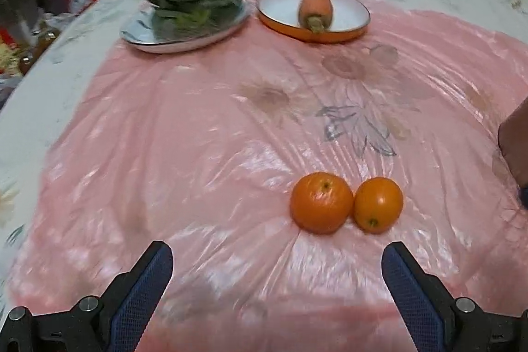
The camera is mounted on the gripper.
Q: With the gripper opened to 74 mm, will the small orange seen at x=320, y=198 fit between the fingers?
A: Yes
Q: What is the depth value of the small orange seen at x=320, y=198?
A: It's about 190 mm away.
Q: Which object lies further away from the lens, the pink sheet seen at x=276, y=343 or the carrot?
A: The carrot is the more distant one.
